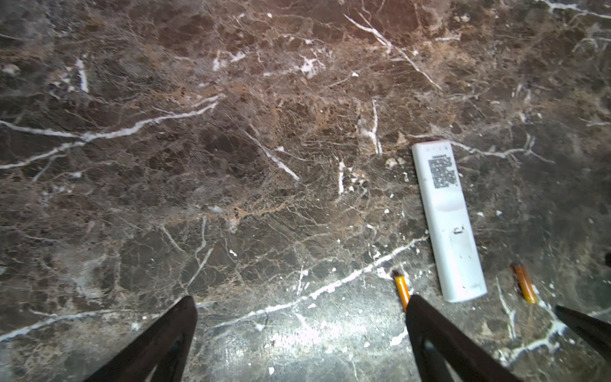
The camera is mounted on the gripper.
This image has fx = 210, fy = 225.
If you swept your gaze across the photo from one side edge to the other, which edge, left or right, should you start from to reach the marble at (208, 131) as early as possible? -> left
If the picture were gradually cropped from its left side, which of the marble at (208, 131) or the orange battery at (529, 295) would survive longer? -> the orange battery
If the photo is rotated 90 degrees clockwise, which ends up farther left: the marble at (208, 131) or the orange battery at (529, 295)? -> the orange battery
Shifting the gripper to the camera's right: is that moving closer to the remote control at (455, 250)? -> yes
